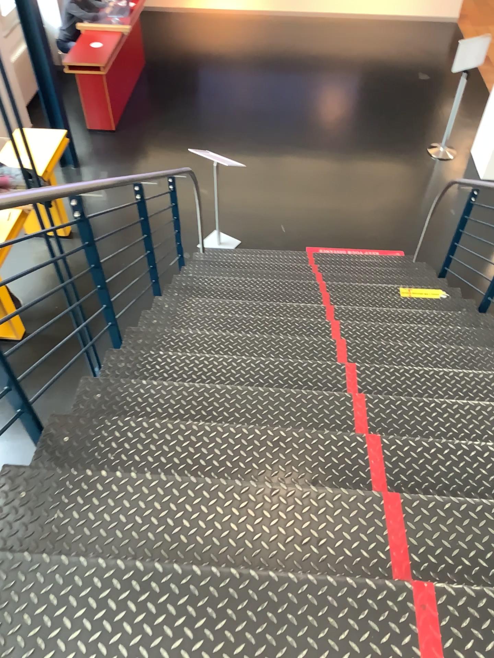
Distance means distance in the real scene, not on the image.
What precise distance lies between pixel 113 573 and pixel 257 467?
1.98ft

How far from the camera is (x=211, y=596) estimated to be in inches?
47.3

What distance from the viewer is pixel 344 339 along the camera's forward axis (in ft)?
9.73

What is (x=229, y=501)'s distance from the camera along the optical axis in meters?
1.55

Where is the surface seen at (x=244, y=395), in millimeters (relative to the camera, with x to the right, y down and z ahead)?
(-6, 300, 2219)

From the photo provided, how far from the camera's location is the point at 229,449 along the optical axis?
1827 millimetres

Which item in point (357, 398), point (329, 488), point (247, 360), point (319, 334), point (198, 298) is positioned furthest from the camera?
point (198, 298)

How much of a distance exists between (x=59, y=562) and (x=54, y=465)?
44 centimetres

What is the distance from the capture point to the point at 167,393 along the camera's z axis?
2.23 meters

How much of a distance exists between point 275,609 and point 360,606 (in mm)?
187

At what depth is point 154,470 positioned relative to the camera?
5.57 ft

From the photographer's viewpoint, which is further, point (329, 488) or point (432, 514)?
point (329, 488)

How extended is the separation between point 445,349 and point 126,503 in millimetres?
1943

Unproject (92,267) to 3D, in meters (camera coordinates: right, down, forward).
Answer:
(-0.69, -0.25, 2.45)

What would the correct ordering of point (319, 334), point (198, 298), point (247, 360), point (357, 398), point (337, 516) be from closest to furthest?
point (337, 516)
point (357, 398)
point (247, 360)
point (319, 334)
point (198, 298)

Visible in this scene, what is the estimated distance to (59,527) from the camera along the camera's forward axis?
4.74 feet

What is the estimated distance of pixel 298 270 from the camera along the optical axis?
4566 mm

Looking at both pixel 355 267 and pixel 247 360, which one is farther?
pixel 355 267

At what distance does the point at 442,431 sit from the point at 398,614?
904mm

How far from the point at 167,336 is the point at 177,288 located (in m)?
1.09

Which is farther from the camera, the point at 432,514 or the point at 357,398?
the point at 357,398

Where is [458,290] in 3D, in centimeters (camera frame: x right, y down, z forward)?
(156, -23, 401)

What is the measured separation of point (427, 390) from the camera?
2346mm
